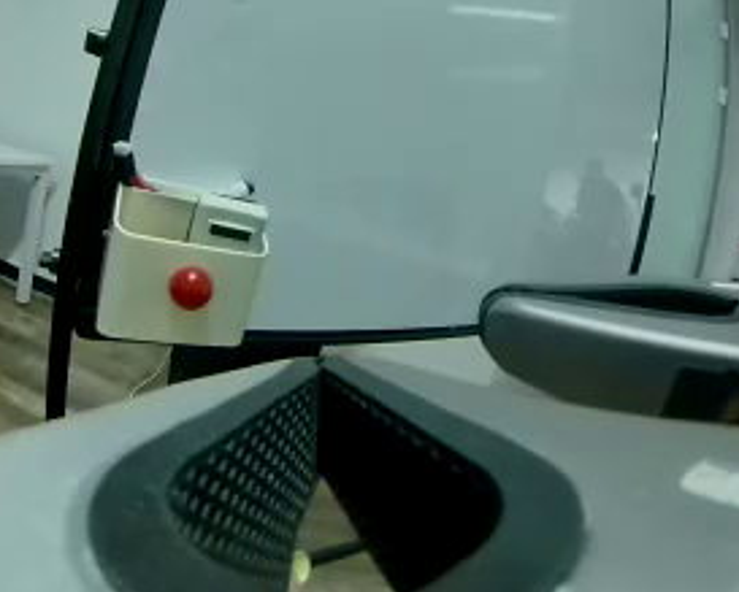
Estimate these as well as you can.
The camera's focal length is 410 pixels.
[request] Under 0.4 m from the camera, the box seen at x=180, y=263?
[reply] Yes.
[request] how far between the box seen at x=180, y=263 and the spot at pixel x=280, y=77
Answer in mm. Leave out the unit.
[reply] 210
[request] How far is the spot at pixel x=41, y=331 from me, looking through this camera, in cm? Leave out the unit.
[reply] 155.7
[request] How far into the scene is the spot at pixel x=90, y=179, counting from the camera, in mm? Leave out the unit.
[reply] 286
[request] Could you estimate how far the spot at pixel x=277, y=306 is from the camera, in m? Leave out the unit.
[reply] 0.444
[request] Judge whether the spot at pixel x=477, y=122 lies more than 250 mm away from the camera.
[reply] Yes.
